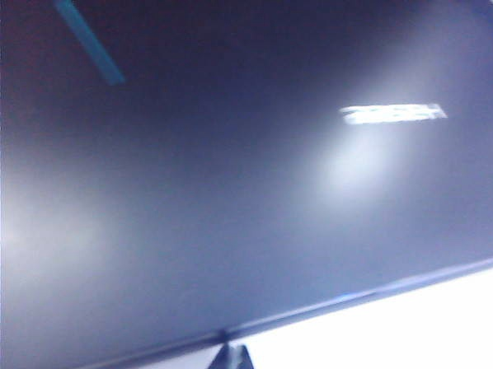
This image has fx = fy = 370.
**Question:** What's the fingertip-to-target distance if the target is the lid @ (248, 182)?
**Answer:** Roughly 2.3 inches.

